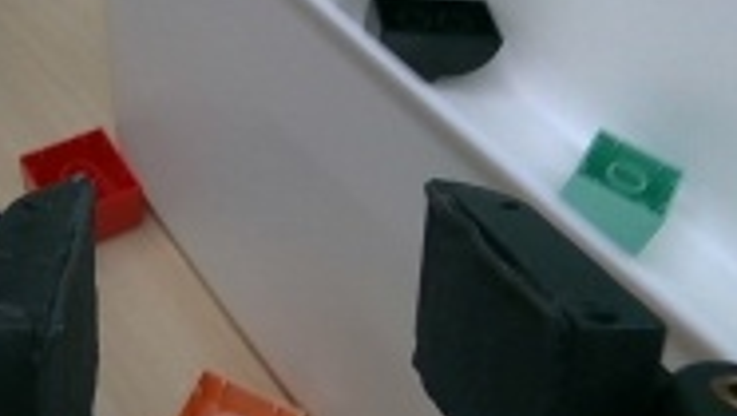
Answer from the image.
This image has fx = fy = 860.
How far is the point at (437, 9) from where the picture was taken? A rough figure will do. Don't use digits.

Fourteen inches

How far is the point at (378, 65) from where the picture was taken? A rough figure will do. Don't use digits.

Six inches

How far is the point at (37, 25) from where the picture was taken? A rough figure will do. Don't use digits.

Fourteen inches

How far is the point at (572, 382) from where the picture was taken? A rough figure will do. Don't use digits.

Three inches

